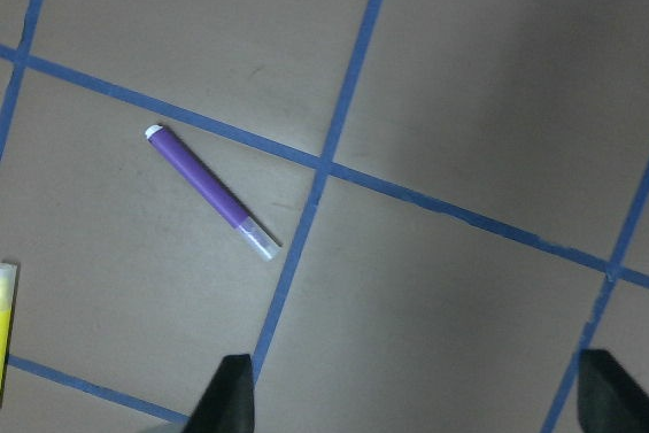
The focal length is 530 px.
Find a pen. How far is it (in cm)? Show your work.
Pixel: (162, 138)
Endpoints: (151, 127), (276, 254)
Size in pixels = √((276 − 151)² + (254 − 127)²) = 178 px
Real size ≈ 13.4 cm
Distance from the camera = focal length × real size ÷ size in pixels = 530 × 13.4 ÷ 178 = 39.9 cm
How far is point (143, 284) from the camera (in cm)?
42.4
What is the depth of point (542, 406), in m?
0.44
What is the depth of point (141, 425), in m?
0.44
